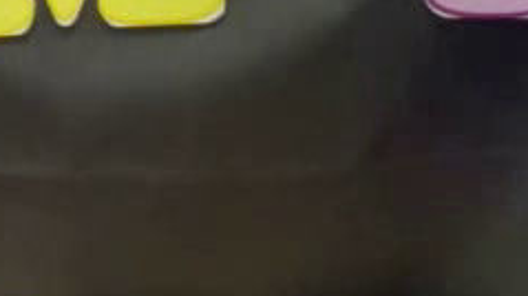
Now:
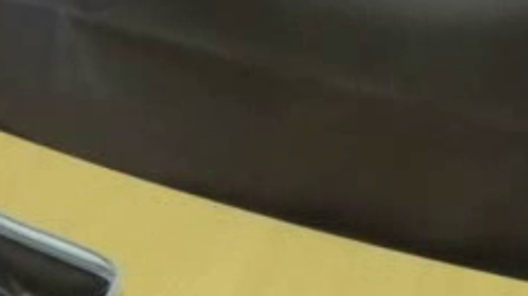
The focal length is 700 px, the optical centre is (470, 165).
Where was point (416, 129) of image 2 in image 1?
[228, 195]
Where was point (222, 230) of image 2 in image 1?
out of view
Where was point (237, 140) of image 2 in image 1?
[75, 247]
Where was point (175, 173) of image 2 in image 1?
[35, 292]
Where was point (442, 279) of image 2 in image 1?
out of view
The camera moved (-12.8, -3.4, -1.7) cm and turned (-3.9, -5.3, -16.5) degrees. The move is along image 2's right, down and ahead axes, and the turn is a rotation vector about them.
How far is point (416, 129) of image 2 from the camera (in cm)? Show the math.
Same point in image 1: (228, 195)
Lens distortion: too large to triangulate
Depth by eye ~ 76.2 cm
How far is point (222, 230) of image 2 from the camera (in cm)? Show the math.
Same point in image 1: out of view, so can't triangulate
Depth by eye ~ 71.6 cm
